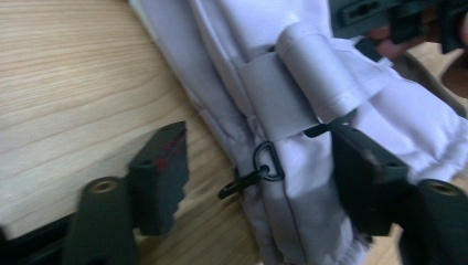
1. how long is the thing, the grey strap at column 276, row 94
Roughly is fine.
3 cm
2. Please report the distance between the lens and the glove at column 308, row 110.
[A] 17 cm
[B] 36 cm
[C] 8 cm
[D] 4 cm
C
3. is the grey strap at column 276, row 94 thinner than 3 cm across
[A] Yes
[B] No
A
